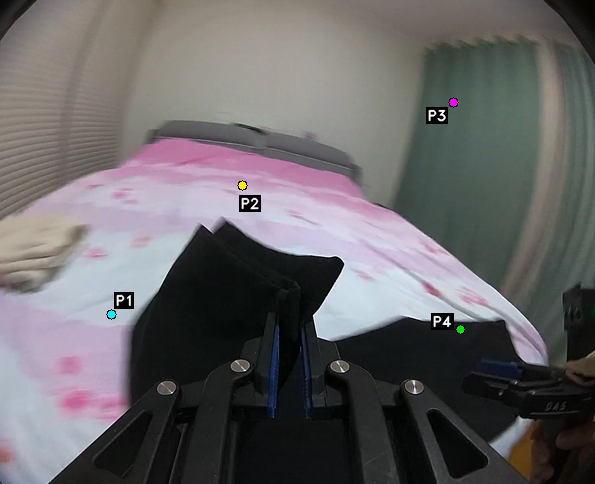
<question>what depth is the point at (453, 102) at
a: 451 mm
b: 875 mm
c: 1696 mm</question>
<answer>c</answer>
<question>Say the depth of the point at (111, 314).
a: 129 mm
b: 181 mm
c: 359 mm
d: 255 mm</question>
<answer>d</answer>
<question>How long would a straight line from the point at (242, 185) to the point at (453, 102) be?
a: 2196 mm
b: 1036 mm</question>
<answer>a</answer>
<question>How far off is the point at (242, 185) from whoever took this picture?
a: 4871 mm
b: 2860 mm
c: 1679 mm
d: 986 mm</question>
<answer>d</answer>
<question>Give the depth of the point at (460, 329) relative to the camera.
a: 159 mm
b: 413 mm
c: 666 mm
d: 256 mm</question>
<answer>b</answer>
